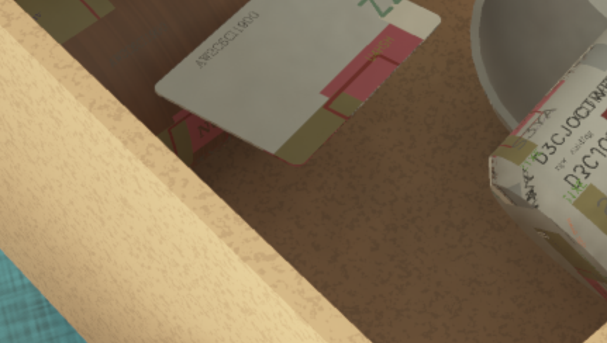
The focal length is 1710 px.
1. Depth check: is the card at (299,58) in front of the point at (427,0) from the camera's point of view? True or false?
true
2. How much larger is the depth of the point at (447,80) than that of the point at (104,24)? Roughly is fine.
9 centimetres behind.
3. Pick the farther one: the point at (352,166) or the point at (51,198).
The point at (352,166), by depth.
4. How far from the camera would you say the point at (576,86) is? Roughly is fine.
The camera is 50 centimetres from the point at (576,86).
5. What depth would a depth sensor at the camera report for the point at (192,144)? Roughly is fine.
The point at (192,144) sits about 56 centimetres away.
